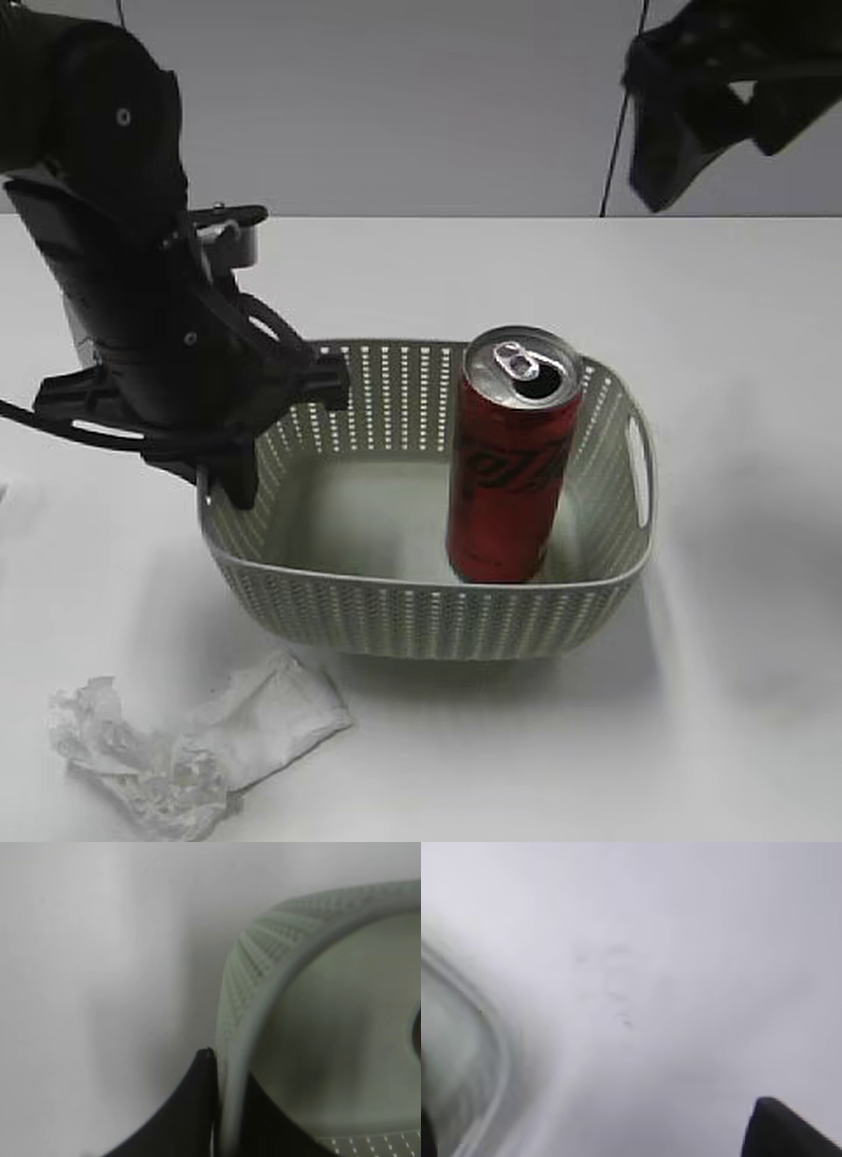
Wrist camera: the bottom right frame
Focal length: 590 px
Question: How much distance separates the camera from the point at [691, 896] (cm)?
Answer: About 36 cm from the camera.

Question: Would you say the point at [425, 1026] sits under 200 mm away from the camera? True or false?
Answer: false

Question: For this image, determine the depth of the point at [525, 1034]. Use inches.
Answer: Approximately 14 in.

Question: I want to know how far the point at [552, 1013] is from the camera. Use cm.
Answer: It's about 35 cm away.

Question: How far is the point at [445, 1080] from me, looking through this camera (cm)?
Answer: 34 cm, roughly.

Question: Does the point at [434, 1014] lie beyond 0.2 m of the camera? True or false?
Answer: true

